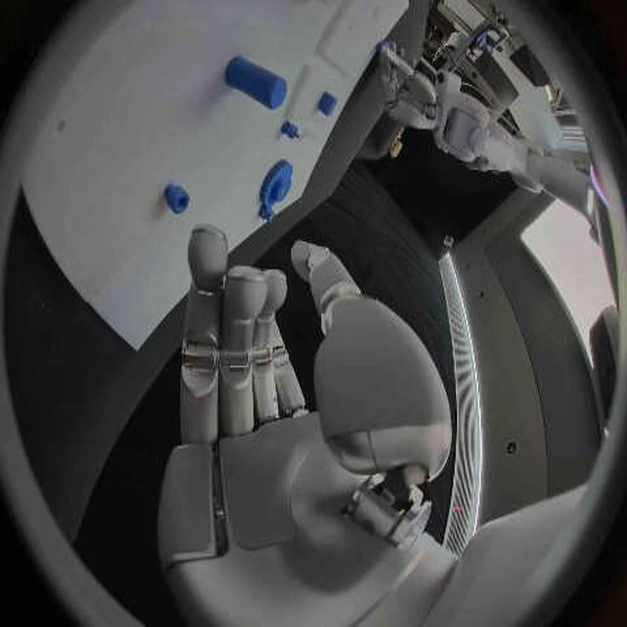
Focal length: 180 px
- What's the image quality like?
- Slightly soft, with fisheye distortion and dark corners
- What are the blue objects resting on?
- A white table
- What is the range offset of the disc seen at (276, 187) behind point (196, 135) in cm? Format: JSON
- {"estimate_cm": 13.6}
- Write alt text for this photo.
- A fisheye view of a grey robotic hand near a white table with several blue objects on it.
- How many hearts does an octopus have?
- Three
